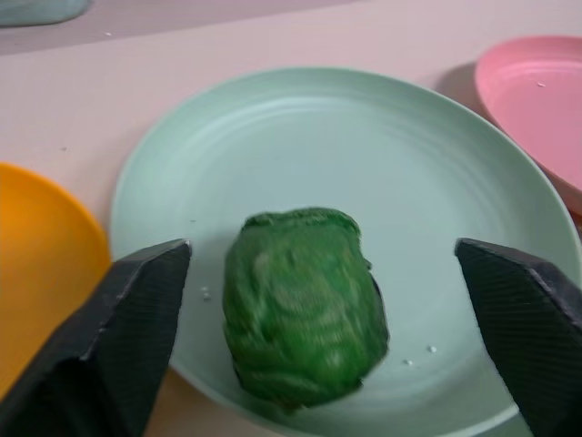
What's the distance from my viewpoint to the surface at (500, 291)? Roughly is fine.
Answer:
It's about 8 centimeters away.
I need the actual distance from the surface at (490, 256) to the orange plate at pixel (42, 265), not the on-screen one. Roughly is fine.
Answer:
They're about 16 centimeters apart.
I want to know how far the orange plate at pixel (42, 265) is from the camera. Roughly is fine.
Answer:
Looks like 14 centimeters.
If I'm looking through this camera, how far away is the surface at (442, 401)? Roughly is fine.
Answer:
12 centimeters or so.
Nearer to camera: the surface at (27, 162), or the surface at (416, 395)?
Answer:
Should be the surface at (416, 395).
Is the surface at (490, 256) in front of the surface at (226, 182), as seen from the camera? Reply YES or NO.
Answer:
YES
